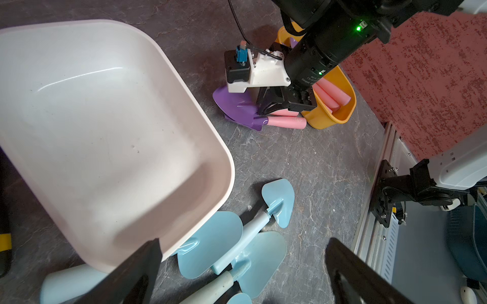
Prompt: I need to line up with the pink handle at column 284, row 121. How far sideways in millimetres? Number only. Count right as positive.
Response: 87

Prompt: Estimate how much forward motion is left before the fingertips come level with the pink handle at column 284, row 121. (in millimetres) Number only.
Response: 267

